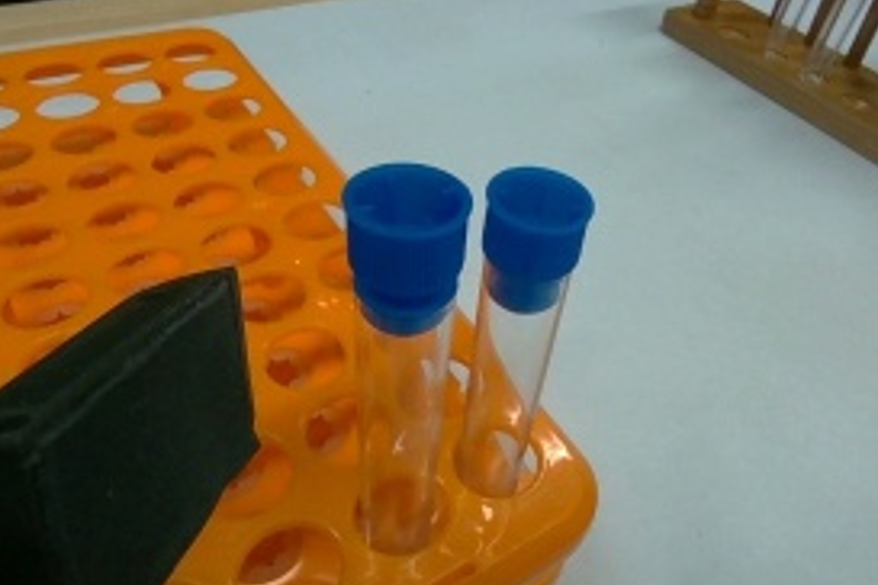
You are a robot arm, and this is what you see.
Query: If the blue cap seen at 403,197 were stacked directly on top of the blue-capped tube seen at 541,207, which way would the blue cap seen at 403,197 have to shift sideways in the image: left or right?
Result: right
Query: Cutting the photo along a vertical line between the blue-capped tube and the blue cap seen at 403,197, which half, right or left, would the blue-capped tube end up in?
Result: right
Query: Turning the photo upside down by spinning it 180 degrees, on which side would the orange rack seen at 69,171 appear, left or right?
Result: right
